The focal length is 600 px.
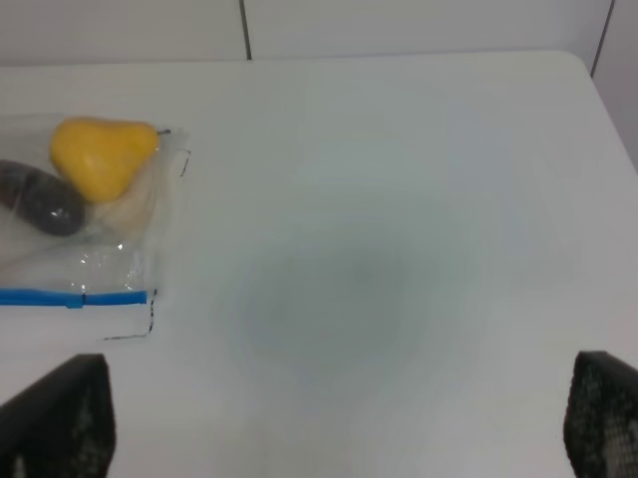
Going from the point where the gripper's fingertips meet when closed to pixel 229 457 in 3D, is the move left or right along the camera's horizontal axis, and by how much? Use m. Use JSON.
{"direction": "left", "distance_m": 0.061}

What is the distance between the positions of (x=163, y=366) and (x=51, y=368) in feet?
0.278

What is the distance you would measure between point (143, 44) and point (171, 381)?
441mm

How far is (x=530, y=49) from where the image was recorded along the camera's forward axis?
66.9 cm

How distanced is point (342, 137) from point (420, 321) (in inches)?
9.00

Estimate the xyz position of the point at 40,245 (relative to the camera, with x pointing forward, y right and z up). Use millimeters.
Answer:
(519, -237, -3)

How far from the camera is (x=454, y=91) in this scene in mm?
633

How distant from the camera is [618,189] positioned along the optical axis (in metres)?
0.518

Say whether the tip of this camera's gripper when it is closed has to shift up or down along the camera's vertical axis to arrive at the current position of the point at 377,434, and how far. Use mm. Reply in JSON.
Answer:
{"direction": "down", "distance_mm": 94}

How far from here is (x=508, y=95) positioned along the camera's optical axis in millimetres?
621

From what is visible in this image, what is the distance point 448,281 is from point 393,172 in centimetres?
13.4

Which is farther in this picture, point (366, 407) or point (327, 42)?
point (327, 42)

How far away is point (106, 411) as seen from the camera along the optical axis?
4.59 inches

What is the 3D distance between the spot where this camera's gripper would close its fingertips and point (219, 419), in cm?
30.9

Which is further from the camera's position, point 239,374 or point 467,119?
point 467,119

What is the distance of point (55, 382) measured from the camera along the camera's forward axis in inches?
4.05

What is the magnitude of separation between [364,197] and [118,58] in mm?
379

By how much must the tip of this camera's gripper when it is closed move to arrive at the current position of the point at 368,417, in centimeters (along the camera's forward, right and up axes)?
(27.8, 2.9, -8.5)

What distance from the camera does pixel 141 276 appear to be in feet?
1.638

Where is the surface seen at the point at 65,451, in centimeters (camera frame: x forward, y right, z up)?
(10.0, -4.1, -3.5)

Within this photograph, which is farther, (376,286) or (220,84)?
(220,84)

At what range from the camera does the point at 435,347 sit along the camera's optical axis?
42.9cm

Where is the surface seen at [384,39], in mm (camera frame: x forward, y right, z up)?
(675, 76, 227)

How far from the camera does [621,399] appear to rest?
100 millimetres

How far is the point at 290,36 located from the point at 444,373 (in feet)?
1.428
